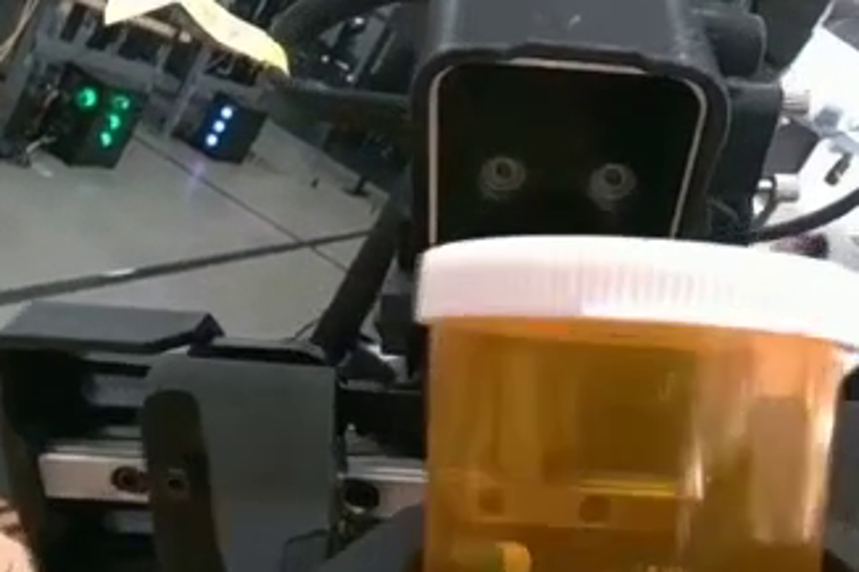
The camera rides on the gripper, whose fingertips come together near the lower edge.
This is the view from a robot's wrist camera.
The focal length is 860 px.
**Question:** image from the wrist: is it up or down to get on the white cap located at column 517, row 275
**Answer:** up

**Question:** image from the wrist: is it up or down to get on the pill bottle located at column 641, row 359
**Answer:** up

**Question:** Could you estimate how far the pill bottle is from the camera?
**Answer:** around 77 mm

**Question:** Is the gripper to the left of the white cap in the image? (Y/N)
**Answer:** N

